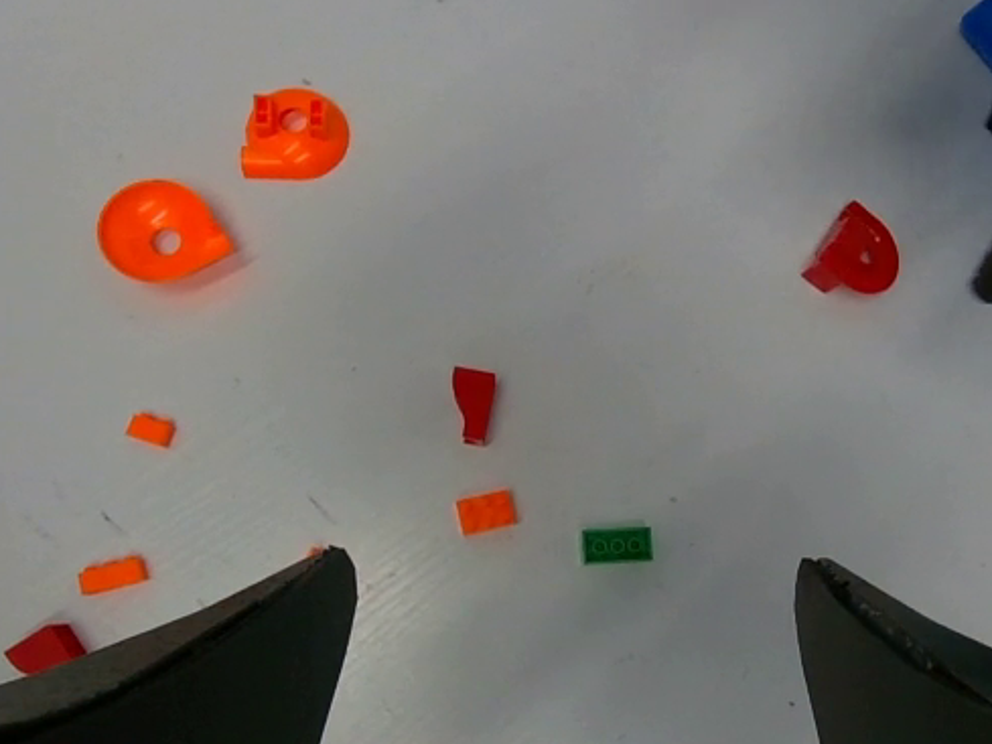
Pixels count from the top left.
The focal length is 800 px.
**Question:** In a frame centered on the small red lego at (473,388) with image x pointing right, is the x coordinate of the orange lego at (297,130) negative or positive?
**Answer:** negative

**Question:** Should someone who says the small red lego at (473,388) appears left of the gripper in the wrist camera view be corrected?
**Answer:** no

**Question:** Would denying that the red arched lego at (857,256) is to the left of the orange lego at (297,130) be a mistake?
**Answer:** no

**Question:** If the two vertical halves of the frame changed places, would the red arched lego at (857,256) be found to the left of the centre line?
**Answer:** yes

